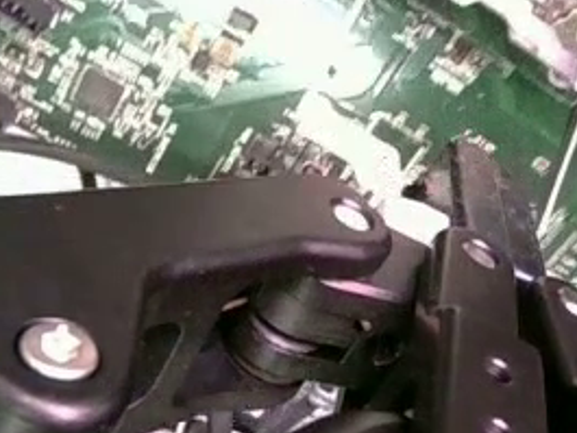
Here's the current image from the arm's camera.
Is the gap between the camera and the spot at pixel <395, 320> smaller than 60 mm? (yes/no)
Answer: no
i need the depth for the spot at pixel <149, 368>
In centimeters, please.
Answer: 10.2 cm
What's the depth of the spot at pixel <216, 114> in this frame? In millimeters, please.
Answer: 241 mm
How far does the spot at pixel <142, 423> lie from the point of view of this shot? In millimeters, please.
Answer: 101 mm
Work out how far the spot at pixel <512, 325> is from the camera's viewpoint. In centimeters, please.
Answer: 10.7 cm
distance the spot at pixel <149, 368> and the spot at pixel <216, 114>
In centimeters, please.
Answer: 14.7 cm
